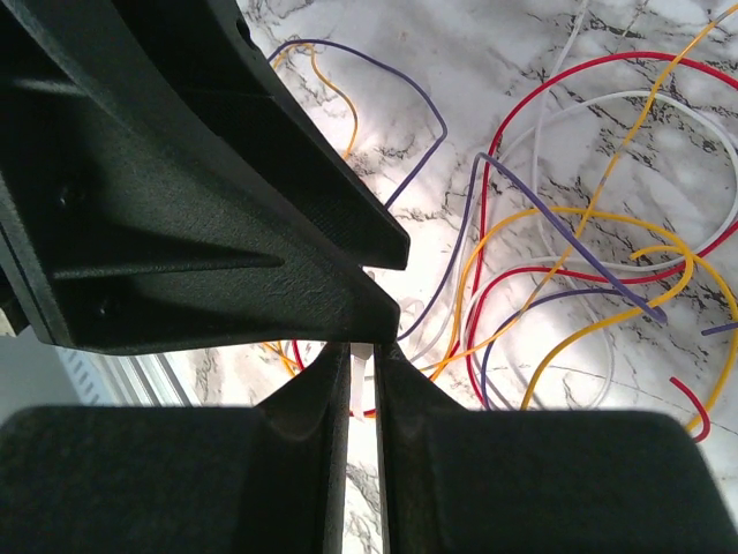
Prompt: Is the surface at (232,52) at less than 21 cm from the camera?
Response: yep

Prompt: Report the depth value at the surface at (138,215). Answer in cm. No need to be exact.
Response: roughly 10 cm

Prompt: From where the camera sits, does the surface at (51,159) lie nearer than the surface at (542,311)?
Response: yep

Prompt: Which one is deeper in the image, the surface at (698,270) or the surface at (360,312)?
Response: the surface at (698,270)

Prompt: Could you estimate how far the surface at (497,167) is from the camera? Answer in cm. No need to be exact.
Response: roughly 20 cm

